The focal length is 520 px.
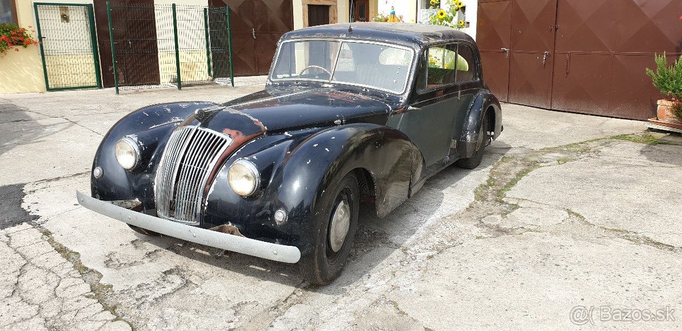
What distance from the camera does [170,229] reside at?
2.98 meters

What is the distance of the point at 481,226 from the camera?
418 centimetres

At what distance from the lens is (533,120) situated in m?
8.91

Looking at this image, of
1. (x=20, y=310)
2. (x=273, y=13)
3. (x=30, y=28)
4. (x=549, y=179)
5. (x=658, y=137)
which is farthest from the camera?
(x=273, y=13)

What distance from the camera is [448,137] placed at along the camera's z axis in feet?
17.0

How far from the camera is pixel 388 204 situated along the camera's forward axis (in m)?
3.71

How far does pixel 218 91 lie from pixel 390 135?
916cm

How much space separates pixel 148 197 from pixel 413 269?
1.80 metres

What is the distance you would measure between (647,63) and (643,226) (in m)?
5.37

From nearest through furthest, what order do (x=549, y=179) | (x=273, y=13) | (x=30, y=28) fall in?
(x=549, y=179) → (x=30, y=28) → (x=273, y=13)

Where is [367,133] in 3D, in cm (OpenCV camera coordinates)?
(18, -21, 342)

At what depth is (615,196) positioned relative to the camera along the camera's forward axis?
15.8 feet

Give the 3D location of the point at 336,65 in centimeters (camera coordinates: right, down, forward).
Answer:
(-4, -88, 457)

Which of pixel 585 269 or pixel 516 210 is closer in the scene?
pixel 585 269

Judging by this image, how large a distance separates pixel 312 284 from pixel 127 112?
702cm

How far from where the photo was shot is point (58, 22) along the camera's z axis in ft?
38.8

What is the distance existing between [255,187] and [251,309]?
70cm

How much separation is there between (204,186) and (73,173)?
10.4 ft

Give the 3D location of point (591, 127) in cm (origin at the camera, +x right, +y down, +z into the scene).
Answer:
(400, -61, 829)

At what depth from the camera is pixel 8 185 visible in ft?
16.7

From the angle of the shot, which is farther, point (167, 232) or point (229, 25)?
point (229, 25)

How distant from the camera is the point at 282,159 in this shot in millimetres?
3031

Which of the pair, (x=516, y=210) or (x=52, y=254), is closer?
(x=52, y=254)
